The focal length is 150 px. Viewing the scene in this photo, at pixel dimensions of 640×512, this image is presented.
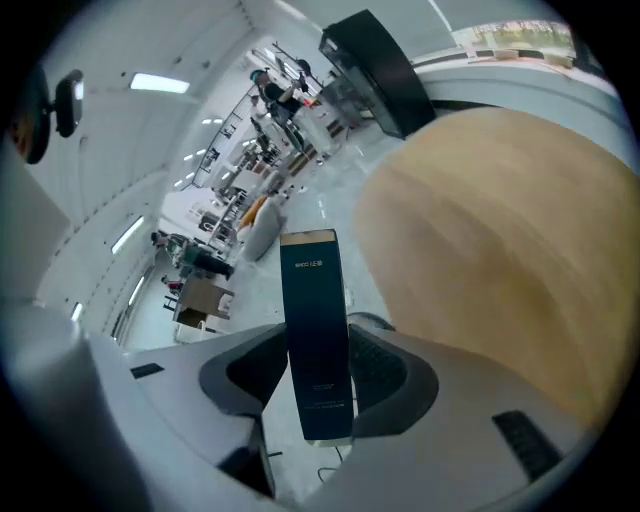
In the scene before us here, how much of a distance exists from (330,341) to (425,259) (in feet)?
0.510

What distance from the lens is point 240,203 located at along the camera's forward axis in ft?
12.092

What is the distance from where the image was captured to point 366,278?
724 millimetres

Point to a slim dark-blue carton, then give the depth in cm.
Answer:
[310, 284], 9.9 cm

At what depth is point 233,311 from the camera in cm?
183.6

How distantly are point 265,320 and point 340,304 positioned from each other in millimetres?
1315

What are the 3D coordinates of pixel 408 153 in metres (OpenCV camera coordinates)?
(0.199, -0.221, 0.276)

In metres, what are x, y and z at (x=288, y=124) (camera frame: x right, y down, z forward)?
(-0.424, -1.695, 1.637)

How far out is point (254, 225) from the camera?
5.310 feet

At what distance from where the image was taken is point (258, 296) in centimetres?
147.3

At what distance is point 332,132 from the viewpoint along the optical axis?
2.472 meters

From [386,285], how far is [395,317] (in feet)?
0.145

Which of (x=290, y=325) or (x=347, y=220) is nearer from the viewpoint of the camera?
(x=290, y=325)

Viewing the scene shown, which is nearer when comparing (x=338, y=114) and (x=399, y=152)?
(x=399, y=152)

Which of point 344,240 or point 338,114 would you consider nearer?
point 344,240

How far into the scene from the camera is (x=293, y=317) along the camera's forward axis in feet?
0.317

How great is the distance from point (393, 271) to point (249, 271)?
218.4 centimetres

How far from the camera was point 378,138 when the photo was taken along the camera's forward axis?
4.311 feet
